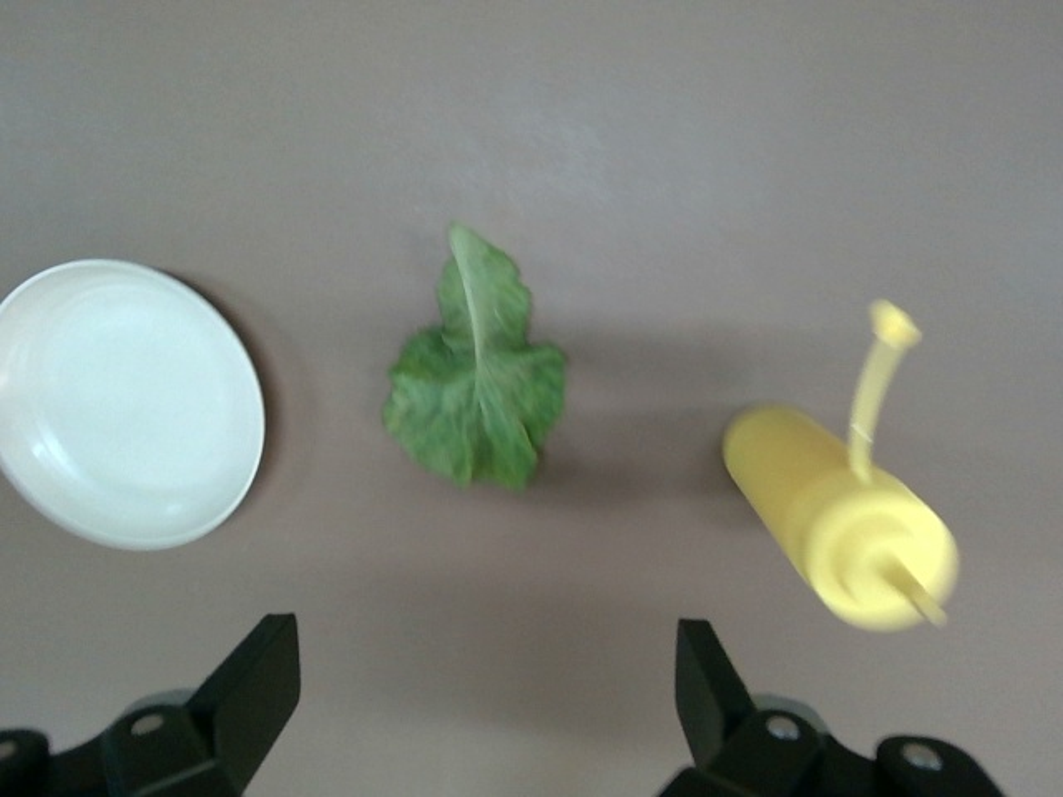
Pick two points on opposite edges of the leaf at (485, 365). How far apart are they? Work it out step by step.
Physical size ≈ 14.0 cm
Opposite edges: (440, 474), (520, 284)
Size in pixels = √((520 - 440)² + (474 - 284)²) = 206 px
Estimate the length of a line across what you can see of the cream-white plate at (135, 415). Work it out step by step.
Physical size ≈ 19.9 cm
Opposite edges: (132, 264), (132, 548)
Size in pixels = 548 - 264 = 284 px
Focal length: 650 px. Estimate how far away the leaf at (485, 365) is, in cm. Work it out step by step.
Depth = focal length · physical size / size in pixels = 650 · 14.0 / 206 = 44.2 cm
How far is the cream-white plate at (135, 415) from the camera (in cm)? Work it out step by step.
Depth = focal length · physical size / size in pixels = 650 · 19.9 / 284 = 45.5 cm
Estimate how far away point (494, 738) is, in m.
0.498
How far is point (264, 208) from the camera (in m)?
0.416
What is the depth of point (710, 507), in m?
0.446
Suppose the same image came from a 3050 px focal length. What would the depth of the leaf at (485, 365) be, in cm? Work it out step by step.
Depth = focal length · physical size / size in pixels = 3050 · 14.0 / 206 = 207.3 cm
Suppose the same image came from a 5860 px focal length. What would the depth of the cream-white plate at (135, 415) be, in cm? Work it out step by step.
Depth = focal length · physical size / size in pixels = 5860 · 19.9 / 284 = 410.6 cm
